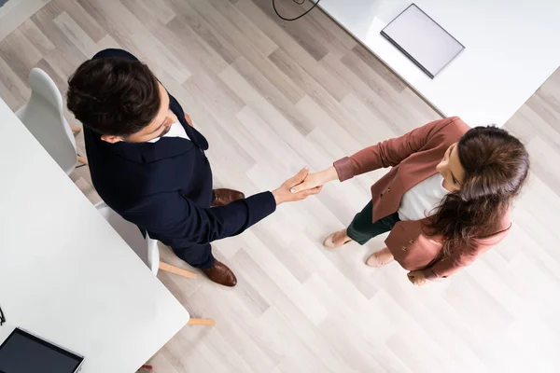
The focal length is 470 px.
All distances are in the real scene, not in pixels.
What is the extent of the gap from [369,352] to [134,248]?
1265 millimetres

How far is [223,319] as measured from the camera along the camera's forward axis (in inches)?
94.1

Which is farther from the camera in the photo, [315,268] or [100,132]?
[315,268]

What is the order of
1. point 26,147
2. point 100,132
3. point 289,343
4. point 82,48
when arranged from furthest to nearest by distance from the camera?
point 82,48 > point 289,343 > point 26,147 > point 100,132

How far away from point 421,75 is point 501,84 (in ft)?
1.34

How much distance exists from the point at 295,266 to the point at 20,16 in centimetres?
219

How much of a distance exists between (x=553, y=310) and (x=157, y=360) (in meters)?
2.02

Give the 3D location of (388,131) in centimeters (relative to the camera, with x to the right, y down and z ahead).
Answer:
(62, -31, 269)

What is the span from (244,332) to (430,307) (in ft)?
3.16

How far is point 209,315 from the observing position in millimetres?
2395

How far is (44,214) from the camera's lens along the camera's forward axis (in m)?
1.65

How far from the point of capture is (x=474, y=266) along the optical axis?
8.13ft

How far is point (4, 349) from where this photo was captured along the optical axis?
1531 mm

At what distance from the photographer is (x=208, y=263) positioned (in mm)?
2264

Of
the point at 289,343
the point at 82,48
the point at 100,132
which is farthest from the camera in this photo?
the point at 82,48

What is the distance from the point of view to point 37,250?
5.34ft

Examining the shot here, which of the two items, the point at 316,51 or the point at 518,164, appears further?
the point at 316,51

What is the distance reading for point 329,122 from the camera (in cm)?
269

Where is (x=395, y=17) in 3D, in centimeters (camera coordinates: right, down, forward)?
(62, -92, 257)

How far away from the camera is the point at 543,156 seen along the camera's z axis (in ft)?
8.78

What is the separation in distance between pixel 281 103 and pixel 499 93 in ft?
3.80

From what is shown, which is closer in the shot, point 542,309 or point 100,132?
point 100,132

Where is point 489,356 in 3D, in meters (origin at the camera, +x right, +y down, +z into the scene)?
(1.05, 0.85, 2.38)
